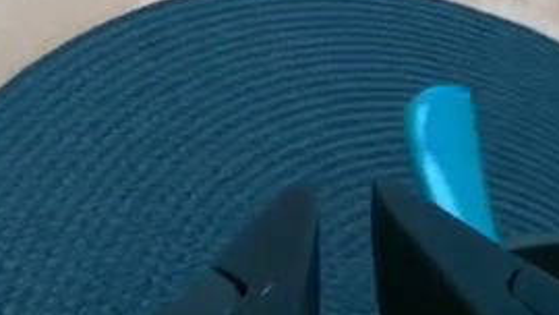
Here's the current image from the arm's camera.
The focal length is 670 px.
<question>Tell me the distance from the camera to the surface at (228,71).
Options: 17.8 in | 9.9 in</question>
<answer>9.9 in</answer>
<question>Need to know the nearer one: the surface at (224,266) or the surface at (381,255).
Options: the surface at (381,255) | the surface at (224,266)</question>
<answer>the surface at (224,266)</answer>
<question>Of the surface at (44,59) and the surface at (551,46), which lies nearer to the camera?
Options: the surface at (551,46) | the surface at (44,59)</question>
<answer>the surface at (44,59)</answer>
<question>Compute the depth of the surface at (195,40) in camera coordinates.
Options: 10.0 in | 16.8 in</question>
<answer>10.0 in</answer>
<question>Checking: how far is the surface at (458,237) from my camera right now?
Options: 3.3 in | 7.3 in | 4.9 in | 10.8 in</question>
<answer>3.3 in</answer>
<question>how far is it the surface at (44,59) to the surface at (224,266)
Options: 4.4 in | 7.0 in | 11.0 in</question>
<answer>7.0 in</answer>
<question>what's the real distance the surface at (381,255) to the surface at (458,237)
Options: 0.7 in | 3.2 in | 1.5 in</question>
<answer>0.7 in</answer>
